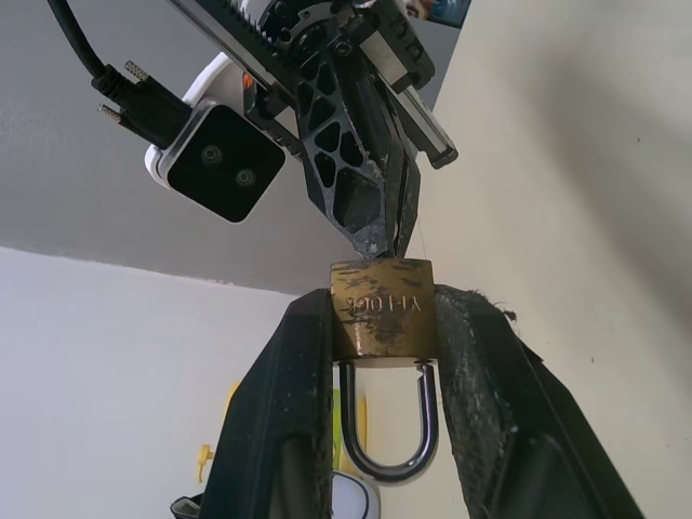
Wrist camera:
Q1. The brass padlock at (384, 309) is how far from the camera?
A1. roughly 9.2 cm

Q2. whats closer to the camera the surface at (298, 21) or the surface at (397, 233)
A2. the surface at (397, 233)

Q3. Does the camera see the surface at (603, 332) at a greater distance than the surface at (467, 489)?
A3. yes

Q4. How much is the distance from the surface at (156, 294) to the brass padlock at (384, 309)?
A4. roughly 86.1 cm

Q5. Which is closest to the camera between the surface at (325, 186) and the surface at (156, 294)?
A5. the surface at (325, 186)

